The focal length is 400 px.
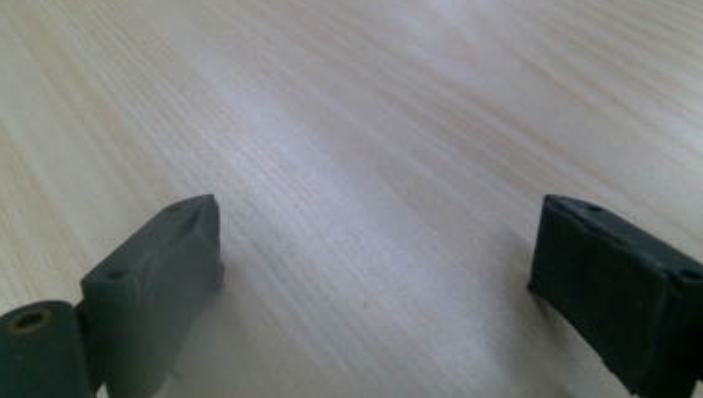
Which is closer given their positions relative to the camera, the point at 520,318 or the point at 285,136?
the point at 520,318

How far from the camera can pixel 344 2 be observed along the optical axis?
15.5 centimetres

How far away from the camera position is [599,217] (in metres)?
0.08

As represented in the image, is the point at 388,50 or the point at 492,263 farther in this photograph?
the point at 388,50

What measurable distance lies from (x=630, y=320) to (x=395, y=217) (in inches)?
2.31

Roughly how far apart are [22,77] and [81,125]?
0.03 m

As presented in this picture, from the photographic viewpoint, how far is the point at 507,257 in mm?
108

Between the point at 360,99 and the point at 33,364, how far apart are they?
108mm

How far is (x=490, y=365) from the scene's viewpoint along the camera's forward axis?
9.5cm

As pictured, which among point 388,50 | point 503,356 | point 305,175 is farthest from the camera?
point 388,50

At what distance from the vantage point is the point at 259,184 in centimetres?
11.7

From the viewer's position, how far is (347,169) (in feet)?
0.39

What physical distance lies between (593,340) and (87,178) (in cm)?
13.5

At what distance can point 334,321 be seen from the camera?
0.10 metres

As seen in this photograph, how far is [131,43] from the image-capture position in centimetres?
14.3

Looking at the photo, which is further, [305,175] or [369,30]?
[369,30]

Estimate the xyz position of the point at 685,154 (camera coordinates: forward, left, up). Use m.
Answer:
(0.124, -0.102, 0.014)

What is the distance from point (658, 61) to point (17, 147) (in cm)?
21.6

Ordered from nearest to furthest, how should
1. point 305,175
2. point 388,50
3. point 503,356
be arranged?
point 503,356 → point 305,175 → point 388,50

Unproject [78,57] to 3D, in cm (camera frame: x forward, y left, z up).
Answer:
(13.9, 9.8, 5.1)

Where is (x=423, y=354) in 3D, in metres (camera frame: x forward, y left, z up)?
(0.096, -0.017, -0.037)

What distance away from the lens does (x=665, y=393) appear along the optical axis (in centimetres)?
6.4

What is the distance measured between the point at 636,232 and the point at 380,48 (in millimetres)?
102
